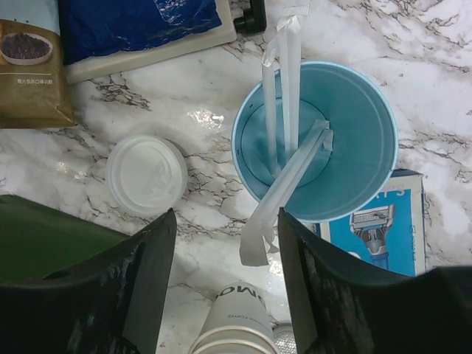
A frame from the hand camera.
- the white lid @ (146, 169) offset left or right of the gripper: 9.7 centimeters left
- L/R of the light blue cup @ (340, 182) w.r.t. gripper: right
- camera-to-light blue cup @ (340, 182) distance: 25.2 centimeters
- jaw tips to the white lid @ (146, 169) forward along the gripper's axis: 14.0 centimeters
